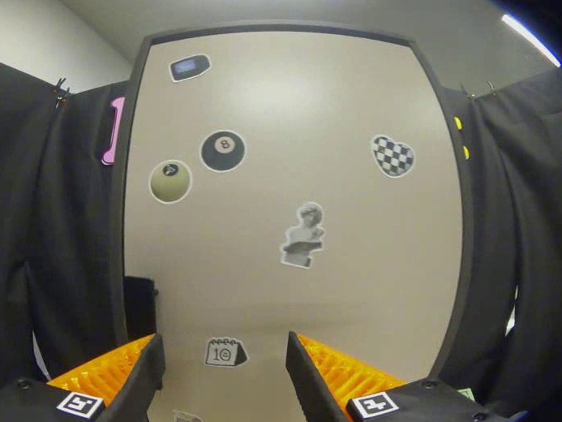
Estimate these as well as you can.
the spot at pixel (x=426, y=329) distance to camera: 22 centimeters
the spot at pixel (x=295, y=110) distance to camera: 25 centimeters
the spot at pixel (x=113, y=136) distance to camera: 75 centimeters
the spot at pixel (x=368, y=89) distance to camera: 25 centimeters
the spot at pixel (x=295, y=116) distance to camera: 25 centimeters
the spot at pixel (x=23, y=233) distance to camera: 55 centimeters
